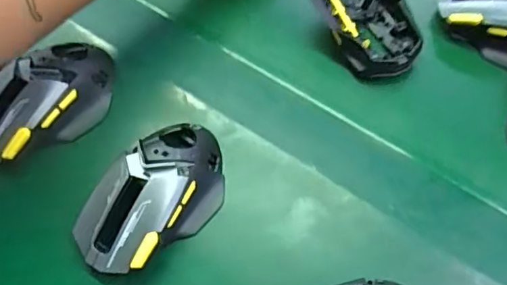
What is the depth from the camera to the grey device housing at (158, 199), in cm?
36.3
